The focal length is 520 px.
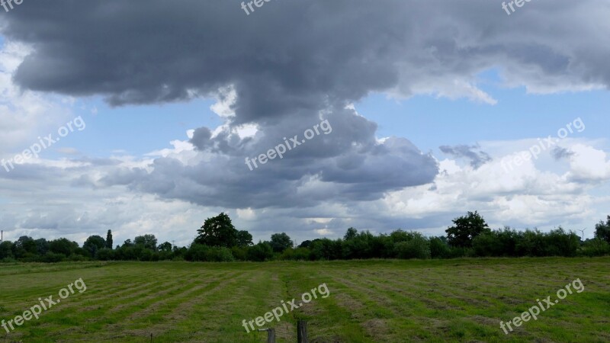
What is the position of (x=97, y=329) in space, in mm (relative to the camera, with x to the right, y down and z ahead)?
(-10067, 7666, 25250)

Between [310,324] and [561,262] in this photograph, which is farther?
[561,262]

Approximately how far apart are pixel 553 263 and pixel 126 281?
5423cm

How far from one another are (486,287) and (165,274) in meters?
49.5

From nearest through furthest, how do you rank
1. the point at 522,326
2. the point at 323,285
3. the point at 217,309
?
the point at 522,326, the point at 217,309, the point at 323,285

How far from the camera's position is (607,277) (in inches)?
1715

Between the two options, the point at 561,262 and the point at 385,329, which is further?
the point at 561,262

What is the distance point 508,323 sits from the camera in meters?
22.5

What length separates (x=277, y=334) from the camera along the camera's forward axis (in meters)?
23.3

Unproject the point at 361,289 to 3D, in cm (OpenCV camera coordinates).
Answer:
(438, 920, 4072)

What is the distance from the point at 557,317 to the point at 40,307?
28.9 meters

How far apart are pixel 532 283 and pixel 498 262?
130ft

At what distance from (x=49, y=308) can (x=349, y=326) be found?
18895 mm

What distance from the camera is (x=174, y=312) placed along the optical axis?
30.3 meters

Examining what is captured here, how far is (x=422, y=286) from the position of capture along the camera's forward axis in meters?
40.8

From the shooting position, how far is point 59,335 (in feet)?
77.7

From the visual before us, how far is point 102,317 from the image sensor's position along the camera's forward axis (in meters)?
28.5

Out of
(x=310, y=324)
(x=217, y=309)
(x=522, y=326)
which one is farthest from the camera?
(x=217, y=309)

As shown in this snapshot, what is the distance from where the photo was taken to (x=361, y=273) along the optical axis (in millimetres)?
64250

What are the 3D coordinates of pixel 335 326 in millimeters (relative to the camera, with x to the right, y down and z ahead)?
(1448, 7457, 25047)

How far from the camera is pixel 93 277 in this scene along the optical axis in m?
72.1

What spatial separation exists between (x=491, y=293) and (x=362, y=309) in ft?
30.9
